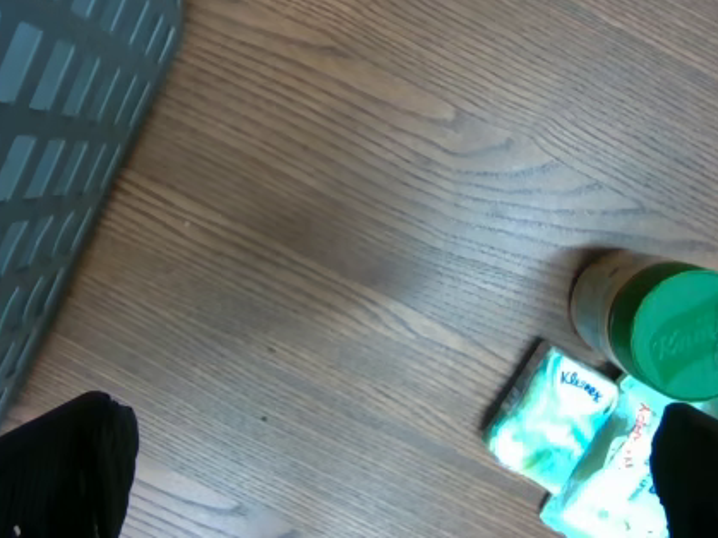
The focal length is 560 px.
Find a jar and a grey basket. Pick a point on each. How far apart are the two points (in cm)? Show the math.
Jar: pixel (669, 317), depth ≈ 26.5 cm
Grey basket: pixel (11, 26), depth ≈ 16.4 cm
Offset across the image ≈ 26.7 cm
Depth offset = 26.5 - 16.4 = 10.1 cm
Straight-line distance = √(offset across the image² + depth offset²) = √(26.7² + 10.1²) = 28.5 cm
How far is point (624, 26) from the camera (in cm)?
33.8
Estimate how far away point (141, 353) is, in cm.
34.6
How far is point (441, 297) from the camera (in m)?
0.347
